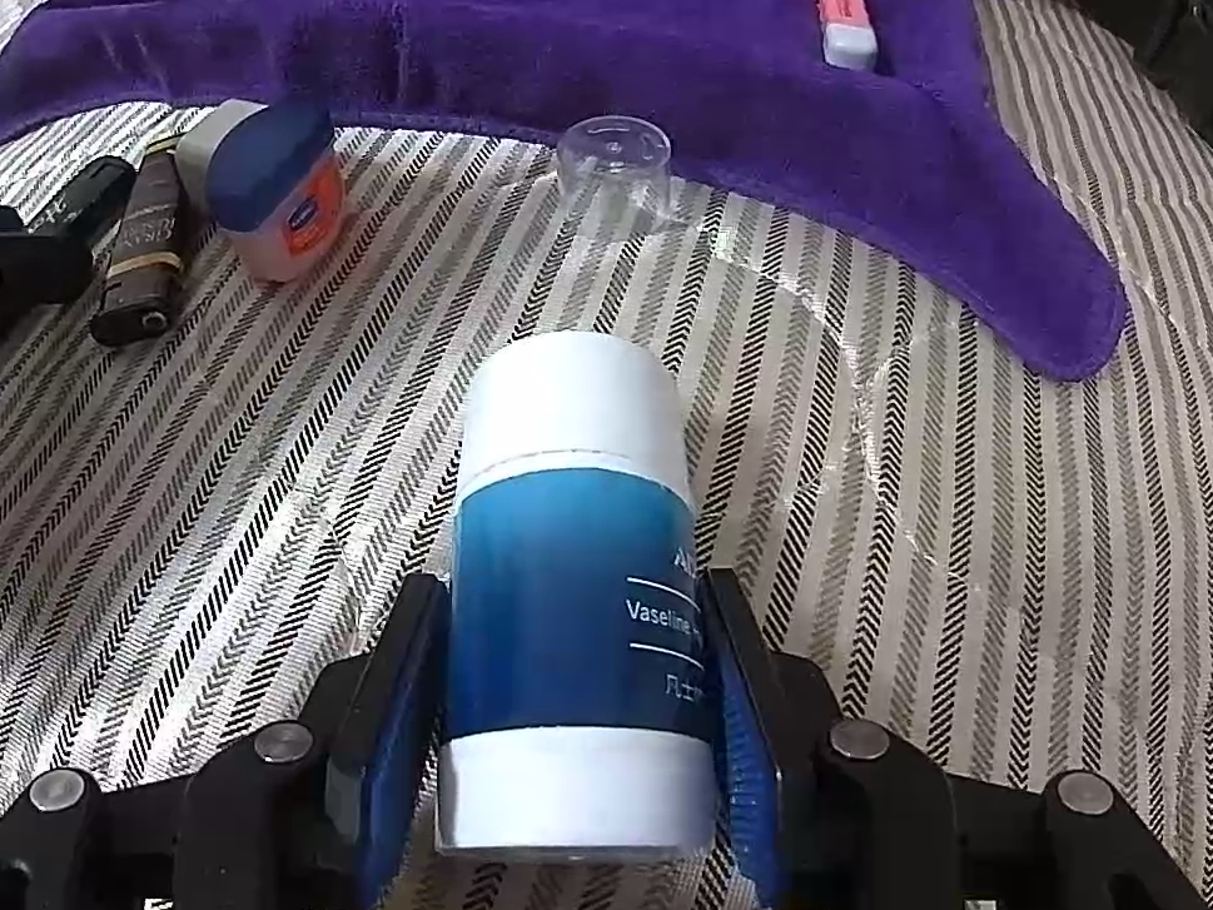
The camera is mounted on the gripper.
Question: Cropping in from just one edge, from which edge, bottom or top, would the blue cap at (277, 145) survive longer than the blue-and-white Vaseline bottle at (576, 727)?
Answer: Bottom.

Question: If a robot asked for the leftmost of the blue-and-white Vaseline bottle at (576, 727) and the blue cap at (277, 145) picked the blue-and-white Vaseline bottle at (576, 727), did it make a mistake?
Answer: Yes.

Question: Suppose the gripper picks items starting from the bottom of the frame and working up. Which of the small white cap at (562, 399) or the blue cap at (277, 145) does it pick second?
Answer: The blue cap.

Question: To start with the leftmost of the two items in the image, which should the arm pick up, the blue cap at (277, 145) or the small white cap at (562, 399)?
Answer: The blue cap.

